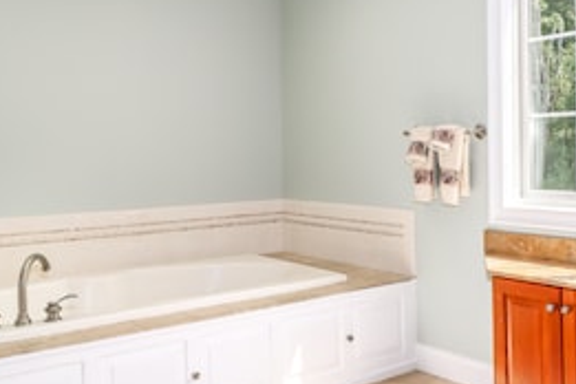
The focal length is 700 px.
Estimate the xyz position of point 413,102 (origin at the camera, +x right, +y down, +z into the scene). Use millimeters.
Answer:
(703, -499, 3814)

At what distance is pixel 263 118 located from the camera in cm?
497

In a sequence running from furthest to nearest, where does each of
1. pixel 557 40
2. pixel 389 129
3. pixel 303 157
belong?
pixel 303 157, pixel 389 129, pixel 557 40

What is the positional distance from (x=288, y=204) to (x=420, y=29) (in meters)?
1.75

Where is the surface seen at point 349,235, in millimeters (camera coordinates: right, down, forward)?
(400, 266, 4396)

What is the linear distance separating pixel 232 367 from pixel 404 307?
1.03 meters

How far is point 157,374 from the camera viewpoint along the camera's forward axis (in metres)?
3.17

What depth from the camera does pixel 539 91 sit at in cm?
323

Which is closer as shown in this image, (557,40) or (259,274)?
(557,40)

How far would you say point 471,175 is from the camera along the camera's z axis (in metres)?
3.45

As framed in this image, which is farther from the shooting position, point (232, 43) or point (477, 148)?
point (232, 43)

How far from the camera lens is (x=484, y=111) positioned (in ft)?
11.0

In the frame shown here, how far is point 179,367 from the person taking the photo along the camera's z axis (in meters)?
3.22

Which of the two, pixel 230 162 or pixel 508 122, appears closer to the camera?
pixel 508 122

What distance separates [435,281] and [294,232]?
4.69 ft

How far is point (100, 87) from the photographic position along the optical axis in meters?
4.43

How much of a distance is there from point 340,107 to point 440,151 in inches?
42.0

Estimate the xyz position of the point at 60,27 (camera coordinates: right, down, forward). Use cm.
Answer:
(-125, -95, 429)

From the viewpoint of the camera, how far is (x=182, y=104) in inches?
185

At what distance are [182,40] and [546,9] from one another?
2.40 m

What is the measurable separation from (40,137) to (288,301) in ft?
5.76

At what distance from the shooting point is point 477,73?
3.37 m

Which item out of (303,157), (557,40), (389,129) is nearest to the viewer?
(557,40)
